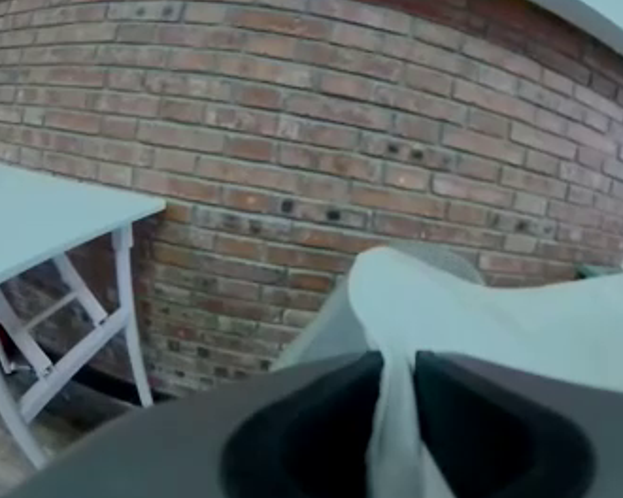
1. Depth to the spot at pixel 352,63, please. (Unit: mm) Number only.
548
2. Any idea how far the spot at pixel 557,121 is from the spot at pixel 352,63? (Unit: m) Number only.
0.567
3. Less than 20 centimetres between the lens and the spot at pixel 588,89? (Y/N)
N
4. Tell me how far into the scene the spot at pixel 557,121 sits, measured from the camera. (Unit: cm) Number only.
51.5
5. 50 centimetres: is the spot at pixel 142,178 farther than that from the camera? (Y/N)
Y
